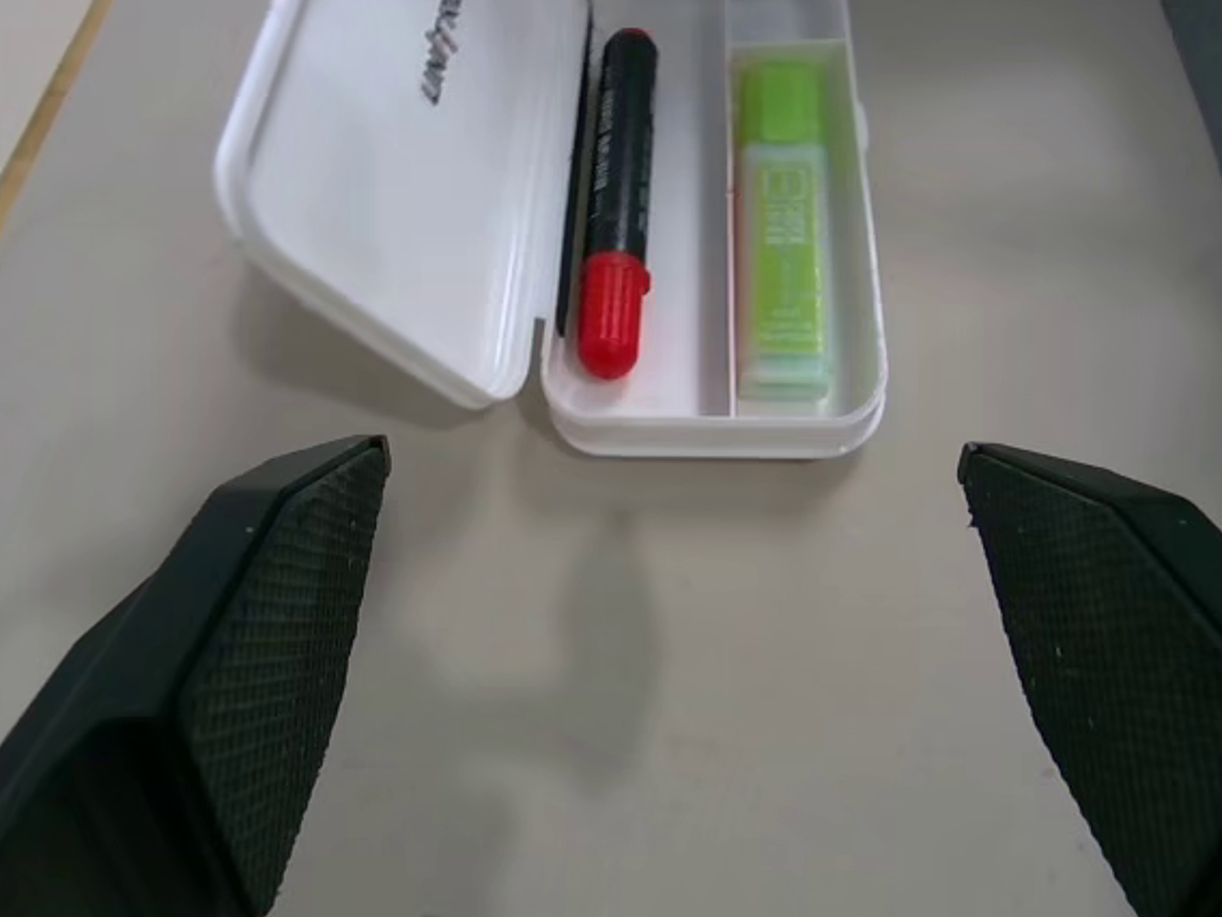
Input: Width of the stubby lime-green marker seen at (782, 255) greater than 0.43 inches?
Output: yep
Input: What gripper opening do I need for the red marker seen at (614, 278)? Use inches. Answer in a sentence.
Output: Edge to edge, the red marker seen at (614, 278) spans 0.7 inches.
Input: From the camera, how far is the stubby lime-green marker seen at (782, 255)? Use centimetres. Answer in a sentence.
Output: The range from the camera to the stubby lime-green marker seen at (782, 255) is 23.4 centimetres.
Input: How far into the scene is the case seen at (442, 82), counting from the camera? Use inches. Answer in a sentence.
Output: The camera sees the case seen at (442, 82) at a depth of 7.9 inches.
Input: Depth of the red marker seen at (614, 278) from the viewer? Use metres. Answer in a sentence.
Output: In this image, the depth of the red marker seen at (614, 278) is roughly 0.228 metres.
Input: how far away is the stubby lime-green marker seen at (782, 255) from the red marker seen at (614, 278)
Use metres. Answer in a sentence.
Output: The actual distance between the red marker seen at (614, 278) and the stubby lime-green marker seen at (782, 255) is close to 0.047 metres.
